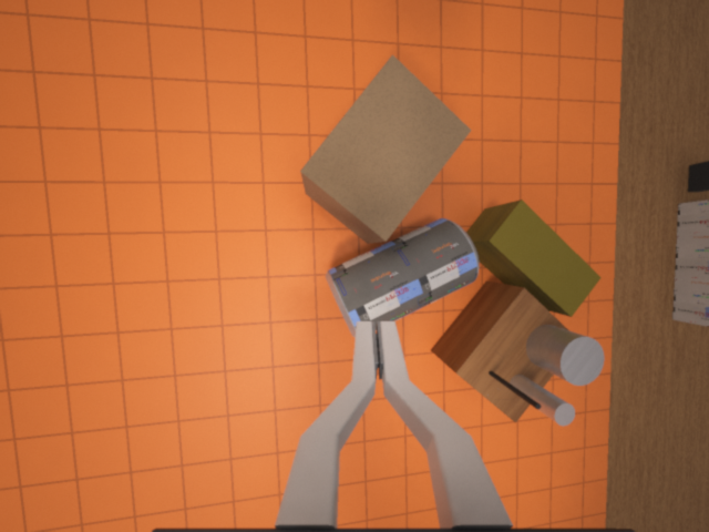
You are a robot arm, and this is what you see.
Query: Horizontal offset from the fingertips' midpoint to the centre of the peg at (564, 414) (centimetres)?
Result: 17 cm
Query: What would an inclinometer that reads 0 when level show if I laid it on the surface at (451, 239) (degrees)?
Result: 29°
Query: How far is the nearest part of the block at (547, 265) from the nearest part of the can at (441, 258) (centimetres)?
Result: 2 cm
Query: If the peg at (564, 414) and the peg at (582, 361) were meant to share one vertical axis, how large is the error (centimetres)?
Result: 4 cm
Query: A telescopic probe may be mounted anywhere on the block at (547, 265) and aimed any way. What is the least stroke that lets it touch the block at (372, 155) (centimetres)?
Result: 8 cm
